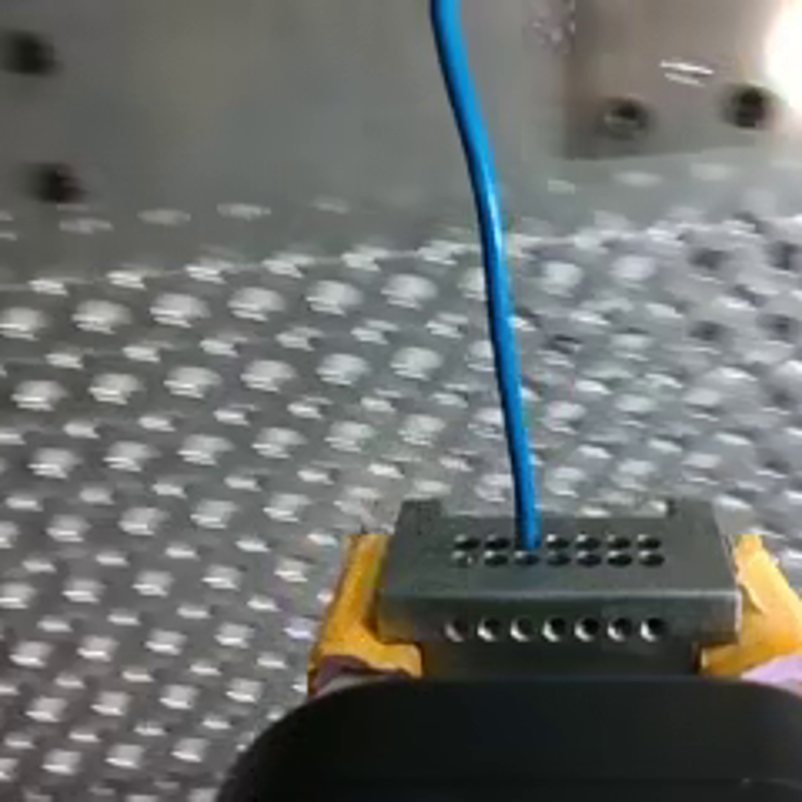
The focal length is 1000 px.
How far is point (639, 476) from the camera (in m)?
0.289
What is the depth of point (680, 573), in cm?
11.5
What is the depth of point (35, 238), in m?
0.256
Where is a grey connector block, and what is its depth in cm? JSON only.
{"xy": [609, 603], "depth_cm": 11.1}
